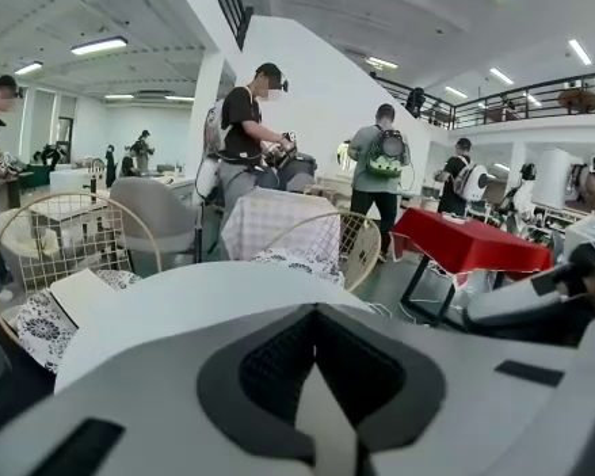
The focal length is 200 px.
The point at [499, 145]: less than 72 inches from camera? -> no
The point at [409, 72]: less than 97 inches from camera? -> no
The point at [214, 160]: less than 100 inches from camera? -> yes
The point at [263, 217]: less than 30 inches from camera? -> no
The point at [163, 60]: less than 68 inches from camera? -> no
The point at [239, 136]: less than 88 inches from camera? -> yes
